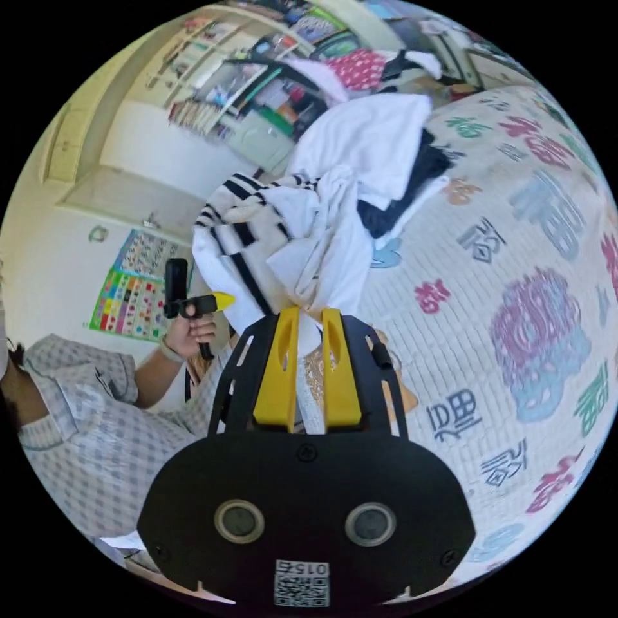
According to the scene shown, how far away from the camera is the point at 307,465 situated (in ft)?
0.133
